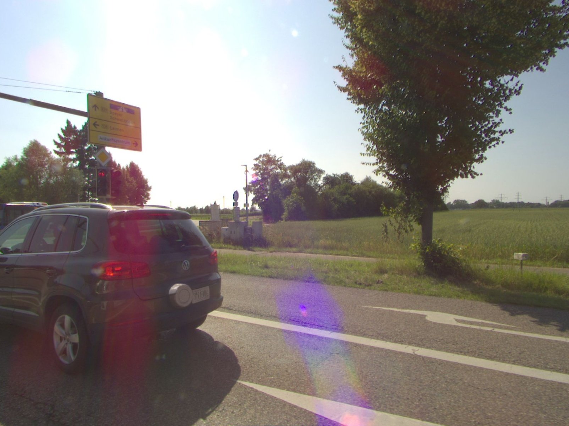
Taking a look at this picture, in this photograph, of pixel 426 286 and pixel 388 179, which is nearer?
pixel 426 286

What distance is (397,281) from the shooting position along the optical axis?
28.1 feet

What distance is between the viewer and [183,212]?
4.32 m

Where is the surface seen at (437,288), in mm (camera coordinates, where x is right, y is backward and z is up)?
(3295, -7627, -1577)

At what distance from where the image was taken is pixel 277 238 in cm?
1792

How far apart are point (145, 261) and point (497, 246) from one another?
13.9 m

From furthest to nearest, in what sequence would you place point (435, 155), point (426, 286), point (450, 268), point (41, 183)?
point (41, 183) → point (450, 268) → point (435, 155) → point (426, 286)

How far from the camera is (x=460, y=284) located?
8.30m

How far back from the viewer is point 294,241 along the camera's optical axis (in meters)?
18.6

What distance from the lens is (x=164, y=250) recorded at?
138 inches

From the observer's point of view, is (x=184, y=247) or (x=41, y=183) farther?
(x=41, y=183)

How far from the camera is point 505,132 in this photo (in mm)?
8707

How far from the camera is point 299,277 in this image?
904 centimetres

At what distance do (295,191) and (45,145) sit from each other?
34.5 metres

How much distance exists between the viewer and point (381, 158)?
9760mm

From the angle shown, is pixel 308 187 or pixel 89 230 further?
pixel 308 187

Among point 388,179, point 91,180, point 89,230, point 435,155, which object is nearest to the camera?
point 89,230

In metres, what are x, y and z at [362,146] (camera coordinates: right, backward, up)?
(2.23, -10.07, 1.83)

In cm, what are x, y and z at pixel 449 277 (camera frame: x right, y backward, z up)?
(409, -878, -154)

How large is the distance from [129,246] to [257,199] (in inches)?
2624

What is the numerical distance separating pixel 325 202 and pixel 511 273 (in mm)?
41266

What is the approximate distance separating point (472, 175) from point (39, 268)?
9.52 meters

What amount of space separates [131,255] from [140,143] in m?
14.4
